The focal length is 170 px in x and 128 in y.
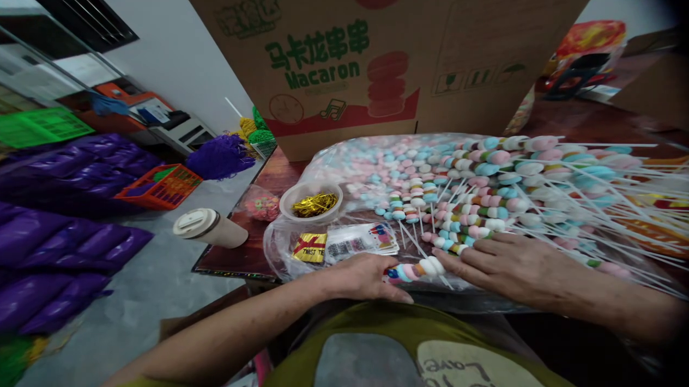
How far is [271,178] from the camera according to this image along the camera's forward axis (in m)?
0.626

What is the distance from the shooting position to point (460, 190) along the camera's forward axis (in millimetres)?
354

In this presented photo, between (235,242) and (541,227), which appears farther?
(235,242)

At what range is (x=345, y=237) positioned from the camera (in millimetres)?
390

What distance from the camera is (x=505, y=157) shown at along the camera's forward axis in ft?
0.967

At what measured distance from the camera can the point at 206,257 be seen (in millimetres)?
423

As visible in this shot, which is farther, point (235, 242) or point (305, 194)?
point (305, 194)

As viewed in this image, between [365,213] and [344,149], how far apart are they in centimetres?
25.4

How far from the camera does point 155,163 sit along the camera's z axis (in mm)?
1832

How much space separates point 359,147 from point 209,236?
0.471 m

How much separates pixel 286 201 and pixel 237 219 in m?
0.205

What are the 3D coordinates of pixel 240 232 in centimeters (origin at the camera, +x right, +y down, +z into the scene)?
(-26.5, 13.0, 41.4)

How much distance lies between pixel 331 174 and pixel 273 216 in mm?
231

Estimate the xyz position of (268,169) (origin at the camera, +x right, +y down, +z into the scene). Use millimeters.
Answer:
(-303, -126, 666)

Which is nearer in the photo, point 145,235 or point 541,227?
point 541,227

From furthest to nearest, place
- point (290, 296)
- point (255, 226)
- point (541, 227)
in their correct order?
1. point (255, 226)
2. point (541, 227)
3. point (290, 296)

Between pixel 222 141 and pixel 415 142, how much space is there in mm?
2106

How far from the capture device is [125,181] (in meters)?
1.648

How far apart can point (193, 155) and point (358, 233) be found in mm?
2548

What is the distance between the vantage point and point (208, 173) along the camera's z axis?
189.1 cm

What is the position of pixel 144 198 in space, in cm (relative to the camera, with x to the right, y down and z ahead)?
(-195.7, 6.4, 154.0)

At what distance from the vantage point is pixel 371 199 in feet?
1.463

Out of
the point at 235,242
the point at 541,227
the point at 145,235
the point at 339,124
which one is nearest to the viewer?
the point at 541,227
